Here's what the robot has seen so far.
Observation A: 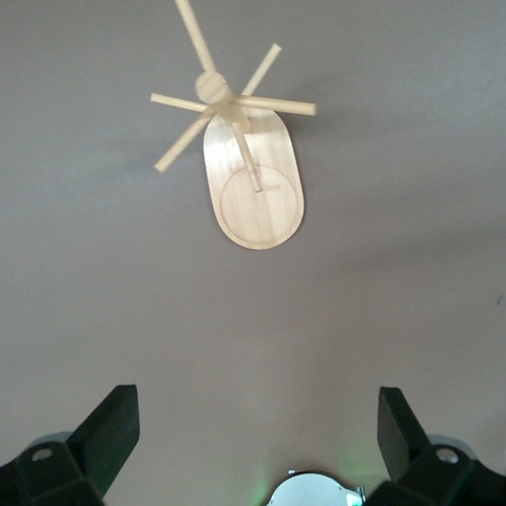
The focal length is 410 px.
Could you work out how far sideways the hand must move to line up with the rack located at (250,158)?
From here, 1.2 inches left.
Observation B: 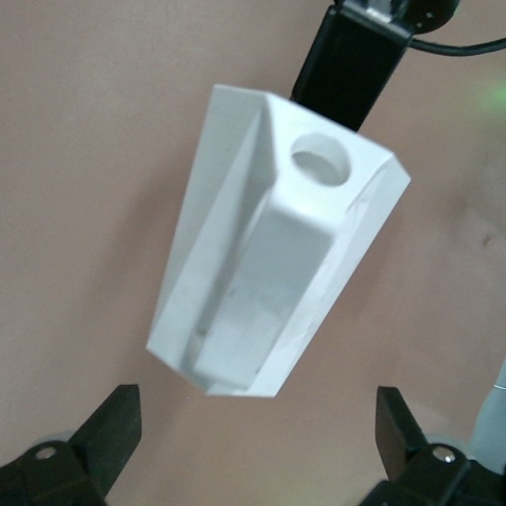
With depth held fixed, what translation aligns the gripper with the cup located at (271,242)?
Slide 0.2 inches right and 2.7 inches up.
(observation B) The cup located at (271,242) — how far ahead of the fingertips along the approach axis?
About 0.4 inches.
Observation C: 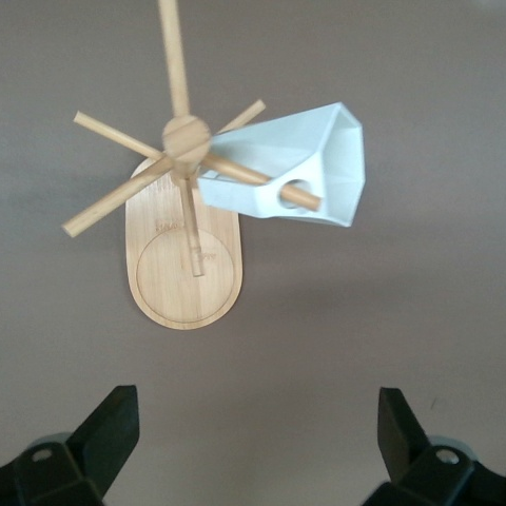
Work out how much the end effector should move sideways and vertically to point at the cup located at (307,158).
It needs 1.0 inches right and 4.5 inches up.
